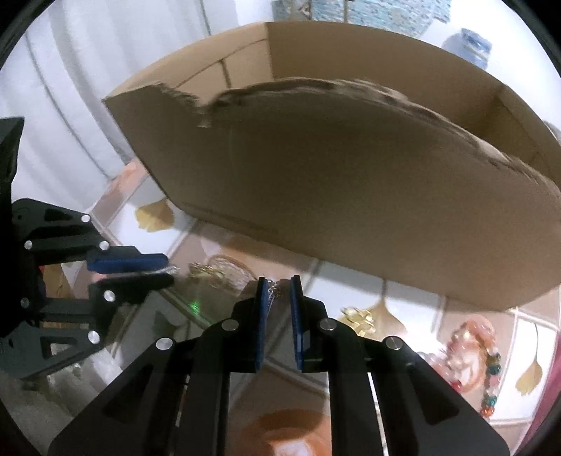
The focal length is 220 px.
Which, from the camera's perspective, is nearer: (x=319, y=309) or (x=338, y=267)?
(x=319, y=309)

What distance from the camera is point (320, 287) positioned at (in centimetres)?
14.9

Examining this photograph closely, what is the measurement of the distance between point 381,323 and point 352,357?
0.087 m

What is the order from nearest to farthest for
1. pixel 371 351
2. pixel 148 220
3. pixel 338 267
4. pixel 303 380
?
pixel 371 351, pixel 303 380, pixel 338 267, pixel 148 220

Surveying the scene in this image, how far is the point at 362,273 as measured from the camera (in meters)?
0.149

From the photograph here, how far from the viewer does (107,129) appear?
0.674m

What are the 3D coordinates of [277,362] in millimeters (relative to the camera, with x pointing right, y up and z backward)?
(0, -88, -128)

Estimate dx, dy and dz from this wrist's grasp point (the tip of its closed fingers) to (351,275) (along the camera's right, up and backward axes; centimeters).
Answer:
(5.2, 0.5, -2.0)

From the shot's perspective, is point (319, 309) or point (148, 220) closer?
point (319, 309)

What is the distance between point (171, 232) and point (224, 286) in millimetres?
78

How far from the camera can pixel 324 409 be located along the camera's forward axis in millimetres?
107

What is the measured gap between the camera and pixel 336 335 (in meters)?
0.073

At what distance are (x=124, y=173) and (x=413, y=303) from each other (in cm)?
38.8

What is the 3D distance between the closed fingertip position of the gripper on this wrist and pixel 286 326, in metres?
0.030

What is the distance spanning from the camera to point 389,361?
0.059 m

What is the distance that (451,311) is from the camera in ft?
0.398

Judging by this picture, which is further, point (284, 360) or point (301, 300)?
point (284, 360)

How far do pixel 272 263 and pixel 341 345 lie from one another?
0.328ft

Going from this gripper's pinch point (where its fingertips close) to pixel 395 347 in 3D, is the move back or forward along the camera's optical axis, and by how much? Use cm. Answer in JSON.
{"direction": "back", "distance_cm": 6.5}

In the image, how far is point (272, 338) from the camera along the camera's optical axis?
5.35 inches

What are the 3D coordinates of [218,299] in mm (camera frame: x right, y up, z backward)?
(-45, -50, -154)

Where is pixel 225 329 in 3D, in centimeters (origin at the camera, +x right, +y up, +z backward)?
(-2.1, -3.8, -7.7)

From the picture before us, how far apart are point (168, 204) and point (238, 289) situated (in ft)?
0.396

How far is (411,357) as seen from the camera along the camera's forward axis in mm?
57

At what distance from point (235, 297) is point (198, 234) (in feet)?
0.224

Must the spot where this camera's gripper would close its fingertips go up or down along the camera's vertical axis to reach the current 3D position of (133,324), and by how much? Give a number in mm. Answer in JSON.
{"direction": "down", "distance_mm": 45}

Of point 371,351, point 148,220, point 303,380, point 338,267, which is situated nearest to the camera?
point 371,351
